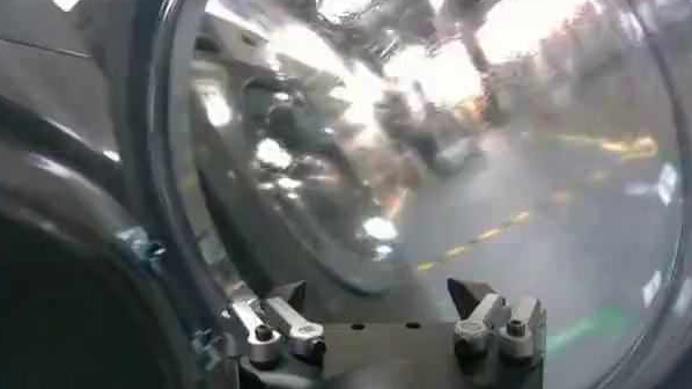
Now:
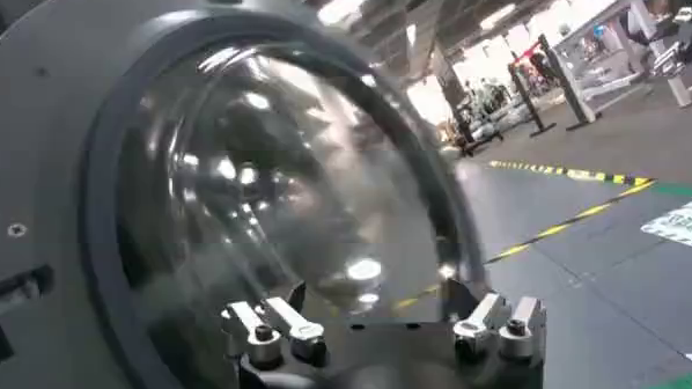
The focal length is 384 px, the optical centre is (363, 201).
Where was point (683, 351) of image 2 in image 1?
[639, 288]
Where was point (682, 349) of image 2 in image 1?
[639, 287]
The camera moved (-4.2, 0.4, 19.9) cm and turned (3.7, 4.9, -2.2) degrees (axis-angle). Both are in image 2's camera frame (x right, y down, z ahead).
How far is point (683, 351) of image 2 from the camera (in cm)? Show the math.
Match in image 1: (639, 288)
Lens distortion: small
Corrected for the turn = (639, 288) rotated by (-3.7, -4.9, 2.2) degrees = (592, 319)
Disparity in x = 592 - 683 = -91 px
Pixels from centre = 592 - 363 = 229 px
Depth = (focal length · move right - pixels from centre · move ahead) / disparity = (384 · (-4.2) - 229 · 19.9) / (-91) = (-1612.8 - 4557.1) / (-91) = -6169.9 / (-91) = 67.8 cm
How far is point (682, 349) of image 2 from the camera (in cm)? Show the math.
Match in image 1: (639, 287)
Lens distortion: small
Corrected for the turn = (639, 287) rotated by (-3.7, -4.9, 2.2) degrees = (592, 318)
Disparity in x = 592 - 682 = -90 px
Pixels from centre = 592 - 363 = 229 px
Depth = (focal length · move right - pixels from centre · move ahead) / disparity = (384 · (-4.2) - 229 · 19.9) / (-90) = (-1612.8 - 4557.1) / (-90) = -6169.9 / (-90) = 68.6 cm
